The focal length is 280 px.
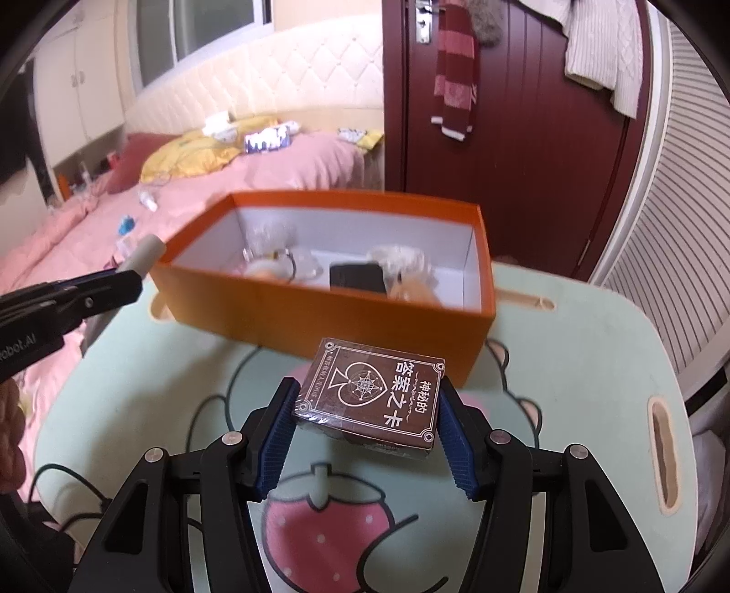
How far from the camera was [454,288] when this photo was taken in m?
0.230

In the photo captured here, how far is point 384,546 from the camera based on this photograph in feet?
0.330

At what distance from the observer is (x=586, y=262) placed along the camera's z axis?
2.408 feet

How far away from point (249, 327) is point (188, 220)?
0.444 m

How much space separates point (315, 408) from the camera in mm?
102

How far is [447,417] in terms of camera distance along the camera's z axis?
0.301 ft

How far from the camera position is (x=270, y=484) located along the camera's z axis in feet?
0.227

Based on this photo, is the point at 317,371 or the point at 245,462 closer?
the point at 245,462

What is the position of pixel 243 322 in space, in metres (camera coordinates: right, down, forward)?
(-0.080, 0.008, 0.174)

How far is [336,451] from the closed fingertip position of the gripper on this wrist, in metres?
0.046

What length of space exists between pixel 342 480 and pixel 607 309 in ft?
0.940

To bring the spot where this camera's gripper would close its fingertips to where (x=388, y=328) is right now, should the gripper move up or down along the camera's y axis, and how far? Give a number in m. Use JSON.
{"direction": "up", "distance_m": 0.027}

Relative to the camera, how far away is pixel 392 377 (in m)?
0.109

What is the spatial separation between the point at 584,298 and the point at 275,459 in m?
0.295

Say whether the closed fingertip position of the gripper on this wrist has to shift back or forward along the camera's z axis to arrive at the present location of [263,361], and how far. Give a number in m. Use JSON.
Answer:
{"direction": "forward", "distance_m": 0.056}

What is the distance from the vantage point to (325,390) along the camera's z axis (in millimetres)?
107

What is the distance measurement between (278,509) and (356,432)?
74 millimetres

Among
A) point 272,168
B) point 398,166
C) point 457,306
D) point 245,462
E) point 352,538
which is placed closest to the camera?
point 245,462

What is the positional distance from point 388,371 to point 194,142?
1.020 meters

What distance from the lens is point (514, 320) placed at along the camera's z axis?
20.5 centimetres

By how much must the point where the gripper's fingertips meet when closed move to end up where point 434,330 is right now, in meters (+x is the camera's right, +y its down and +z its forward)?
(0.032, -0.026, 0.003)

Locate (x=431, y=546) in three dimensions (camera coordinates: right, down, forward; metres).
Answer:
(0.033, 0.116, 0.098)

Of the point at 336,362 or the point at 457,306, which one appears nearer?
the point at 336,362

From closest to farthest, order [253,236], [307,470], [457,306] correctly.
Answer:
[307,470] → [457,306] → [253,236]

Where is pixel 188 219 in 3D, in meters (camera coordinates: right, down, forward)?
(-0.352, -0.181, 0.463)

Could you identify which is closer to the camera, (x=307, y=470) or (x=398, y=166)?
(x=307, y=470)

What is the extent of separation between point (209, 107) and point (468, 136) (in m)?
1.085
